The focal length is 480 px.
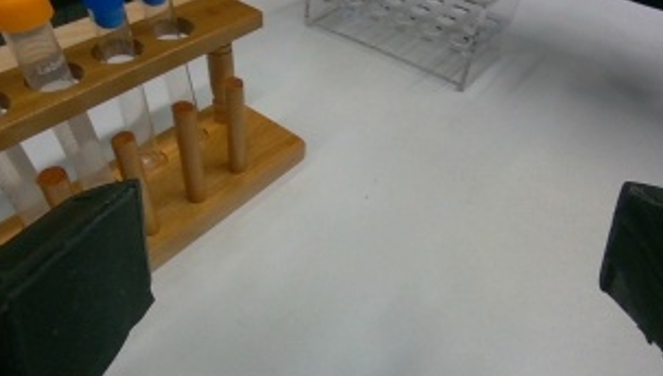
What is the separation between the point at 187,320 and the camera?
0.708 feet

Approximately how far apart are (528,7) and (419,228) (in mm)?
336

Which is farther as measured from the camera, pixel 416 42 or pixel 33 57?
pixel 416 42

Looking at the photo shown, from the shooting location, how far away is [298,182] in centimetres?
28.2

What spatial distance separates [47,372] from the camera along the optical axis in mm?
61

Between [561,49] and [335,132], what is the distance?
246 mm

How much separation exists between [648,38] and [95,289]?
53.6 centimetres

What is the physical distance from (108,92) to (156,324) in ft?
0.34

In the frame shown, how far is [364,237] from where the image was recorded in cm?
25.8

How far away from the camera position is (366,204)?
274 mm

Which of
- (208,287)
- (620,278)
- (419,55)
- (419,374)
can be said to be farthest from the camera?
(419,55)

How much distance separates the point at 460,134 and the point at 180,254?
0.20m

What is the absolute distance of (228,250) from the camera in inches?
9.65

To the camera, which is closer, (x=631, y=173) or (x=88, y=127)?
(x=88, y=127)

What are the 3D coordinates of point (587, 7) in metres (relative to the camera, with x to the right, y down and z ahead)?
(0.267, -0.189, 0.492)

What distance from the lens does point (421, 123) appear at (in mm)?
333

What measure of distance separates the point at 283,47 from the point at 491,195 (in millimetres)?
210

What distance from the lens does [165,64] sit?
216 millimetres

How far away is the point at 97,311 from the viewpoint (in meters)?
0.07

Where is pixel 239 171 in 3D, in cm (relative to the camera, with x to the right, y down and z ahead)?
(-5.1, -0.9, 26.2)

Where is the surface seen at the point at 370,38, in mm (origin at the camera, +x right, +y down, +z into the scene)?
(33, -127, 401)

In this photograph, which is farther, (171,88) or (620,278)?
(171,88)

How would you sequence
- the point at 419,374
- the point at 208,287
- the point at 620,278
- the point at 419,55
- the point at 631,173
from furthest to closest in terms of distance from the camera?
the point at 419,55 > the point at 631,173 > the point at 208,287 > the point at 419,374 > the point at 620,278
